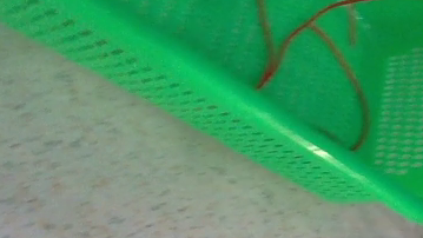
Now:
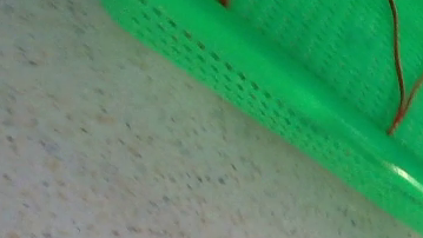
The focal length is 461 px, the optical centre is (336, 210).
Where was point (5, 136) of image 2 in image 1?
out of view
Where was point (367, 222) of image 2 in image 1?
[246, 179]
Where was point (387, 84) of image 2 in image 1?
[254, 43]
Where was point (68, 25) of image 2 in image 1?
out of view
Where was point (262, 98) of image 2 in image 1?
[97, 47]
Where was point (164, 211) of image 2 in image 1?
[8, 178]
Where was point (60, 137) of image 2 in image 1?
out of view
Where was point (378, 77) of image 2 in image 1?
[245, 36]
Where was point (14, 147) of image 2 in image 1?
out of view
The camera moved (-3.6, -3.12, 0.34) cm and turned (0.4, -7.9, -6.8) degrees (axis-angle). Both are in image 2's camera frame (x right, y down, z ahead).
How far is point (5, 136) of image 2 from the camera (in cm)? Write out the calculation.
In image 1: out of view, so can't triangulate
Depth by eye ≈ 20.1 cm
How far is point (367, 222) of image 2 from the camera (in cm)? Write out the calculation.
In image 1: (246, 179)
Lens distortion: small
Corrected for the turn = (246, 179) rotated by (-0.4, 7.9, 6.8) degrees = (315, 176)
Disparity in x = 315 - 367 = -52 px
Pixels from centre = 315 - 336 = -21 px
Depth = (focal length × move right - pixels from centre × move ahead) / disparity = (461 × (-3.6) - (-21) × 0.34) / (-52) = (-1659.6 - (-7.14)) / (-52) = -1652.46 / (-52) = 31.8 cm
